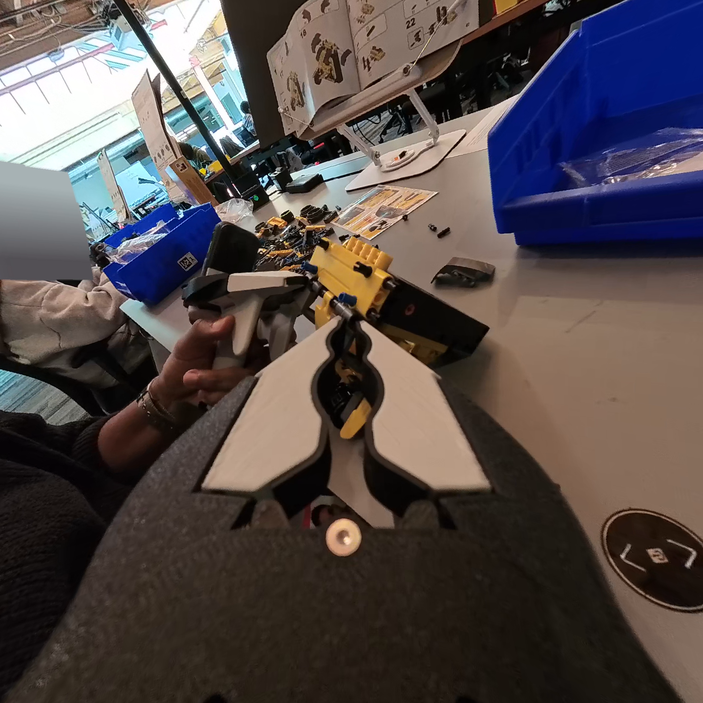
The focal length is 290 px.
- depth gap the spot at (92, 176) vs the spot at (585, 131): 4.417 m
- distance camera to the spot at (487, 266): 0.273 m
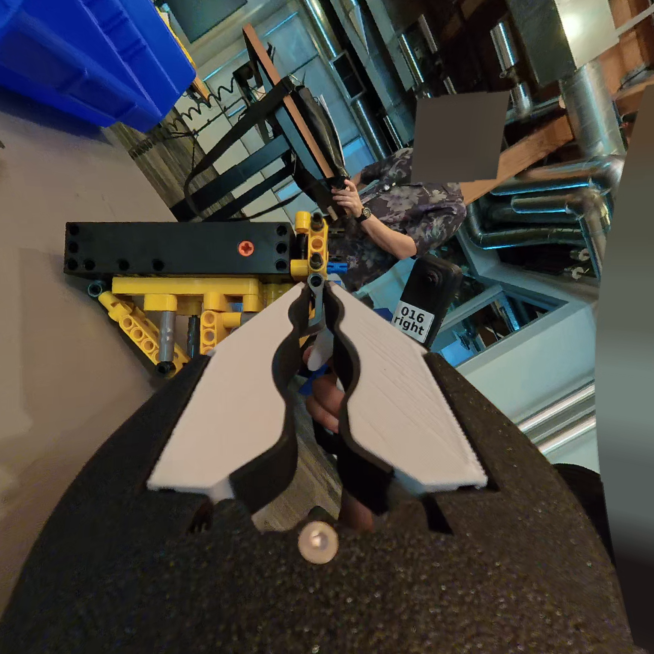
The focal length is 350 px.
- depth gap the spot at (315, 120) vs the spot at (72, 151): 1.050 m
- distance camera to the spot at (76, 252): 0.157 m
